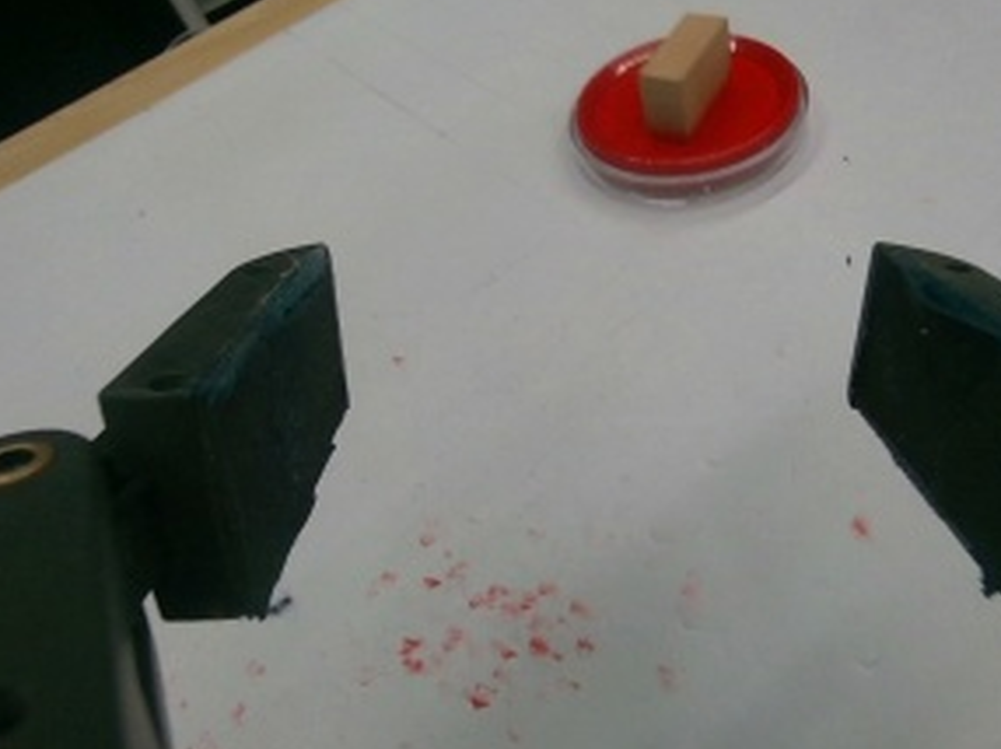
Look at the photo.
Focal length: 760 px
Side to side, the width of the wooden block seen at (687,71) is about 0.02 m.
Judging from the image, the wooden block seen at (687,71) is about 0.04 m long.
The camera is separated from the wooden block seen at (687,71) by 0.23 m.
